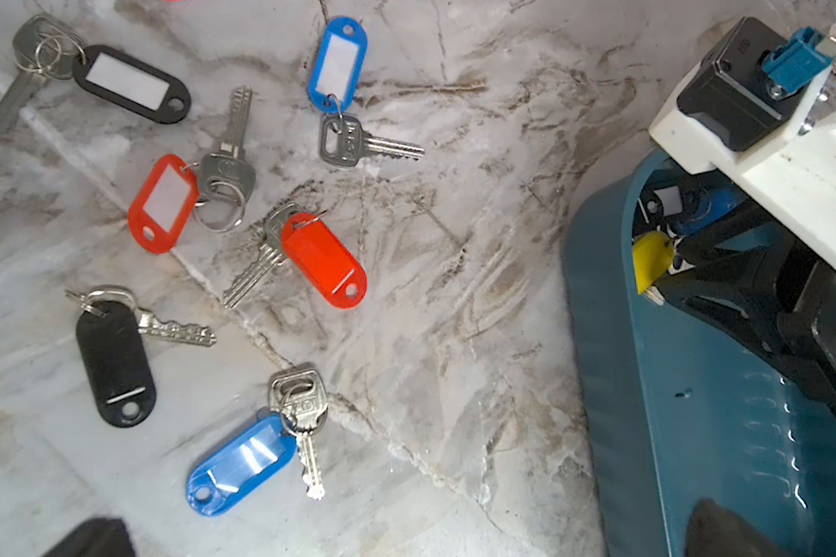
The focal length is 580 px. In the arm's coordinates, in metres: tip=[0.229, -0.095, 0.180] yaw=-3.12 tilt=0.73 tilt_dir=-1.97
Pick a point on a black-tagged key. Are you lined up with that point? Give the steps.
Black-tagged key: pixel (108, 325)
Going straight down, the gripper lands at: (276, 413)
Error right in the image ≈ -0.068 m
Error up in the image ≈ 0.035 m
Image right, in the arm's axes = (cos(yaw), sin(yaw)) = (cos(-3.12), sin(-3.12)) = (-1.000, -0.022)
Image up, in the arm's axes = (-sin(yaw), cos(yaw)) = (0.022, -1.000)
Move = error right × image right + error up × image up = -0.068 × (-1.000, -0.022) + 0.035 × (0.022, -1.000) = (0.069, -0.034) m
New position = tip + move = (0.229, -0.095) + (0.069, -0.034) = (0.298, -0.129) m
Distance to move = √(0.069² + (-0.034)²) = 0.077 m
Lined up (within 0.02 m)? 0.077 ≥ 0.02, so no
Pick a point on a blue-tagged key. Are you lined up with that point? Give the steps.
Blue-tagged key: pixel (257, 454)
Going straight down, the gripper lands at: (276, 413)
Error right in the image ≈ -0.007 m
Error up in the image ≈ -0.015 m
Image right, in the arm's axes = (cos(yaw), sin(yaw)) = (cos(-3.12), sin(-3.12)) = (-1.000, -0.022)
Image up, in the arm's axes = (-sin(yaw), cos(yaw)) = (0.022, -1.000)
Move = error right × image right + error up × image up = -0.007 × (-1.000, -0.022) + (-0.015) × (0.022, -1.000) = (0.007, 0.015) m
New position = tip + move = (0.229, -0.095) + (0.007, 0.015) = (0.236, -0.080) m
Distance to move = √(0.007² + 0.015²) = 0.017 m
Lined up (within 0.02 m)? 0.017 < 0.02, so yes
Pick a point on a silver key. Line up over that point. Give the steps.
Silver key: pixel (343, 139)
Going straight down, the gripper lands at: (276, 413)
Error right in the image ≈ 0.027 m
Error up in the image ≈ 0.117 m
Image right, in the arm's axes = (cos(yaw), sin(yaw)) = (cos(-3.12), sin(-3.12)) = (-1.000, -0.022)
Image up, in the arm's axes = (-sin(yaw), cos(yaw)) = (0.022, -1.000)
Move = error right × image right + error up × image up = 0.027 × (-1.000, -0.022) + 0.117 × (0.022, -1.000) = (-0.024, -0.118) m
New position = tip + move = (0.229, -0.095) + (-0.024, -0.118) = (0.205, -0.213) m
Distance to move = √((-0.024)² + (-0.118)²) = 0.120 m
Already lined up (within 0.02 m)? 0.120 ≥ 0.02, so no
